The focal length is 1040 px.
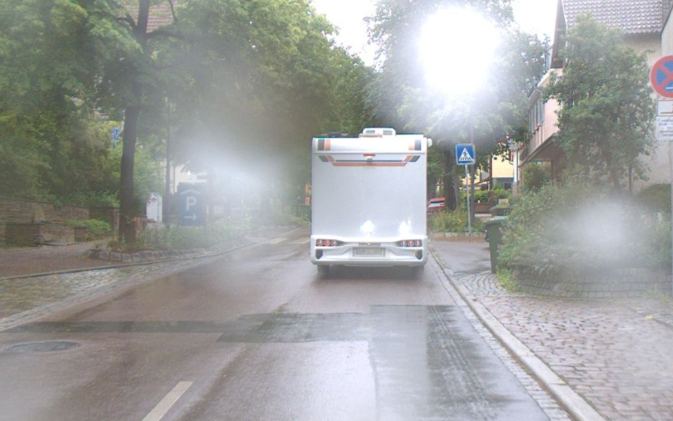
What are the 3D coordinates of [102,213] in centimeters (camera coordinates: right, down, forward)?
(-837, 9, 3757)

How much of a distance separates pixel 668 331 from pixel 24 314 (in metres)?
8.59

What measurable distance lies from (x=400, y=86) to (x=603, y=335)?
34992mm

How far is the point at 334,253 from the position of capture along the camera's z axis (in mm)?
19427

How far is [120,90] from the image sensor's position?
24807 millimetres

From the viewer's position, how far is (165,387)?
8600 millimetres

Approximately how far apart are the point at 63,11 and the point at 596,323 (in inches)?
532

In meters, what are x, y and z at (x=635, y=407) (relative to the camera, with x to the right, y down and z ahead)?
(2.14, 1.35, 7.42)

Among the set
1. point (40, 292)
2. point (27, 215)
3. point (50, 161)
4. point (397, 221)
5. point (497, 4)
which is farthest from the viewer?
point (497, 4)

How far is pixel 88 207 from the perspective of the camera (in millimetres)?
37085

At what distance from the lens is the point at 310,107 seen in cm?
5384

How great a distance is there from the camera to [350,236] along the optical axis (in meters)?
19.5

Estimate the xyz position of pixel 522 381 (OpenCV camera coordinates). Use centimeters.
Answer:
(154, 135, 857)

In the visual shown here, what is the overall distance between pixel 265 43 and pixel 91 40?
5428 mm

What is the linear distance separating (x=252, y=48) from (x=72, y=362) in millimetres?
19744

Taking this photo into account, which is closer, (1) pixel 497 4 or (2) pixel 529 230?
(2) pixel 529 230

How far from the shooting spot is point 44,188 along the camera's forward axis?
3573 cm

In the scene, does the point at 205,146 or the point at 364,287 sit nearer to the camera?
the point at 364,287

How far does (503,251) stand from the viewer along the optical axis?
18.5m

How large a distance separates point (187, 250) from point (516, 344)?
18222 millimetres

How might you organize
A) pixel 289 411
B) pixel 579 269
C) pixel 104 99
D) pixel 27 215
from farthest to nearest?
pixel 27 215 → pixel 104 99 → pixel 579 269 → pixel 289 411

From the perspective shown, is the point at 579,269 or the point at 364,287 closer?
the point at 579,269

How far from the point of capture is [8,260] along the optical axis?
2388 cm
